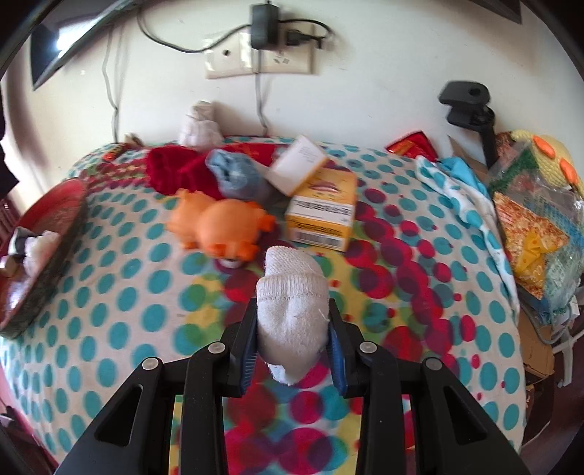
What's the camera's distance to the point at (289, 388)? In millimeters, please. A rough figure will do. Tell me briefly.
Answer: Maybe 113 mm.
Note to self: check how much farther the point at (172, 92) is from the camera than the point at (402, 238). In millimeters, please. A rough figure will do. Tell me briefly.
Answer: Roughly 100 mm.
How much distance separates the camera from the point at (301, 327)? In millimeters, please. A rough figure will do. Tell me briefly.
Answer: Roughly 89 mm.
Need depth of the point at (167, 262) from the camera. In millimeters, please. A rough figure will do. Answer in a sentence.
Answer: The point at (167, 262) sits about 178 mm away.
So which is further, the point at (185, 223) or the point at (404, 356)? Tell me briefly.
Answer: The point at (185, 223), I'd say.
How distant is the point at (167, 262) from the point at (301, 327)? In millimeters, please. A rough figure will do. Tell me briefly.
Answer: Around 151 mm.
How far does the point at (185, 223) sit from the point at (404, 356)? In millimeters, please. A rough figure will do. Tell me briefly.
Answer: Close to 184 mm.
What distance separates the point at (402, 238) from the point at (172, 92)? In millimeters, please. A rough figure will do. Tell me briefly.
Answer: roughly 445 mm
